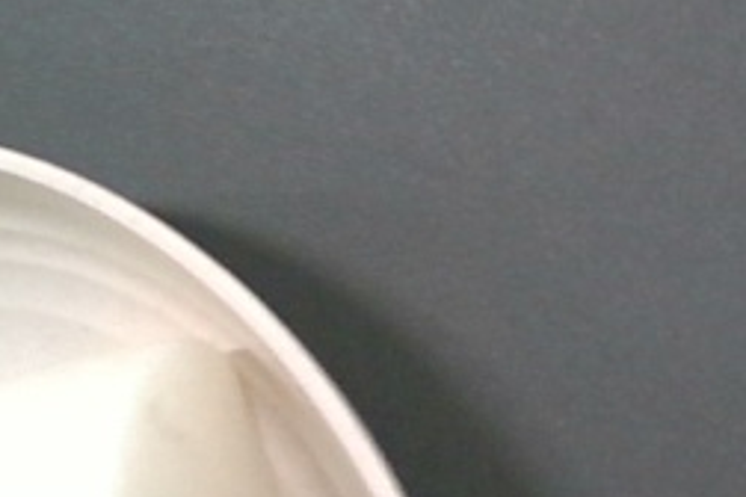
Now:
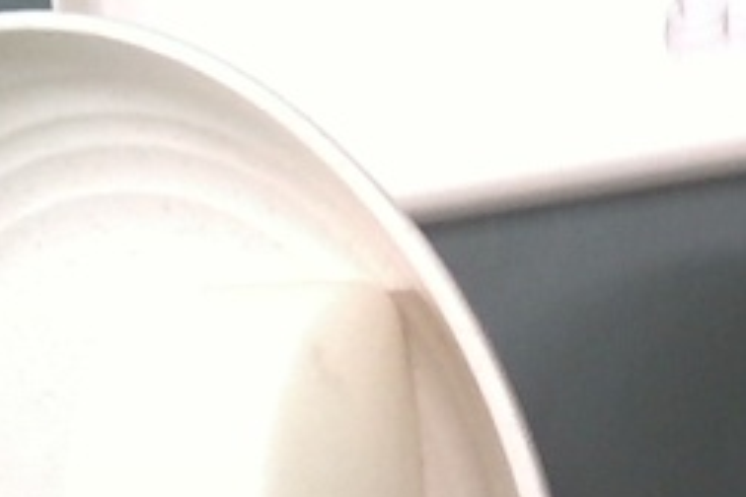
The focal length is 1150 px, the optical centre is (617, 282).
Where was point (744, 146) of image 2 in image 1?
out of view
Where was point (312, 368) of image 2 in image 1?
moved
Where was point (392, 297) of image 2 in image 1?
moved
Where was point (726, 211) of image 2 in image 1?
out of view
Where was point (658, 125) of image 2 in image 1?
out of view
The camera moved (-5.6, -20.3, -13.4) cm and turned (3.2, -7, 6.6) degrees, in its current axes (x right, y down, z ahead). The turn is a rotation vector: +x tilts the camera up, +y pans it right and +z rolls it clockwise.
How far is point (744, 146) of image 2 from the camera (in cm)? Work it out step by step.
In image 1: out of view, so can't triangulate
Depth by eye ≈ 31.6 cm
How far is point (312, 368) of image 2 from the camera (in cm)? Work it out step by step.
In image 1: it moved, so can't triangulate
Depth by eye ≈ 16.8 cm
